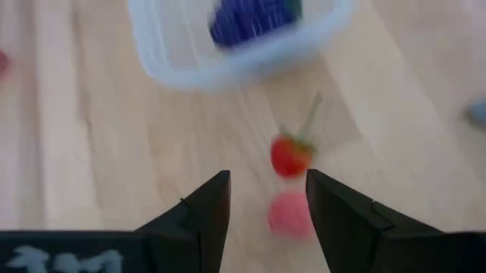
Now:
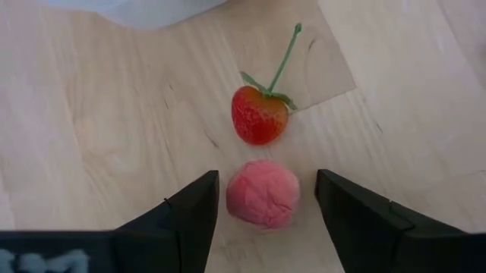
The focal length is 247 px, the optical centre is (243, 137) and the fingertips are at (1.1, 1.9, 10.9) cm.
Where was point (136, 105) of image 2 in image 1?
[199, 147]
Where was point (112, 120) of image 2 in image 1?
[181, 157]
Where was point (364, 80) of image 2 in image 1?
[370, 137]
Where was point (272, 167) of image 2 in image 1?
[300, 194]
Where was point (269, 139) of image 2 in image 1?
[297, 174]
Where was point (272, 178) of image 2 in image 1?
[298, 204]
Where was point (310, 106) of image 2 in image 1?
[328, 152]
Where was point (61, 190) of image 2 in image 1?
[139, 207]
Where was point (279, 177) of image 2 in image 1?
[302, 203]
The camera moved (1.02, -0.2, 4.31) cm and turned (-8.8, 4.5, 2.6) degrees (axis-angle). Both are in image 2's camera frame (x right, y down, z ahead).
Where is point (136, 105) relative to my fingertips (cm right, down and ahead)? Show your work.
Match in image 1: (199, 147)
Lens distortion: small
With the camera's turn undone = (199, 147) rotated by (8.8, -4.5, -2.6) degrees = (178, 111)
Shift in x = 178 - 136 = 42 px
Pixels from centre = 178 - 243 = -65 px
Depth = (focal length * move right - pixels from centre * move ahead) / shift = (247 * 1.02 - (-65) * 4.31) / 42 = (251.94 - (-280.15)) / 42 = 532.09 / 42 = 12.7 cm
Right of the camera = (x - centre x) * depth / focal length = (136 - 243) * 12.7 / 247 = -5.5 cm
Down from the camera = (y - centre y) * depth / focal length = (105 - 137) * 12.7 / 247 = -1.6 cm
Offset = (right, down, depth) - fingertips = (-5.5, -1.6, 12.7) - (1.1, 1.9, 10.9) = (-6.6, -3.5, 1.8) cm
Between the fingers? no
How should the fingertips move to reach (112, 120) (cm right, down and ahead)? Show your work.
Match in image 1: (181, 157)
Lens distortion: small
With the camera's turn undone = (181, 157) rotated by (8.8, -4.5, -2.6) degrees = (160, 122)
Shift in x = 160 - 112 = 48 px
Pixels from centre = 160 - 243 = -83 px
Depth = (focal length * move right - pixels from centre * move ahead) / shift = (247 * 1.02 - (-83) * 4.31) / 48 = (251.94 - (-357.73)) / 48 = 609.67 / 48 = 12.7 cm
Right of the camera = (x - centre x) * depth / focal length = (112 - 243) * 12.7 / 247 = -6.7 cm
Down from the camera = (y - centre y) * depth / focal length = (120 - 137) * 12.7 / 247 = -0.9 cm
Offset = (right, down, depth) - fingertips = (-6.7, -0.9, 12.7) - (1.1, 1.9, 10.9) = (-7.8, -2.8, 1.8) cm
Between the fingers? no
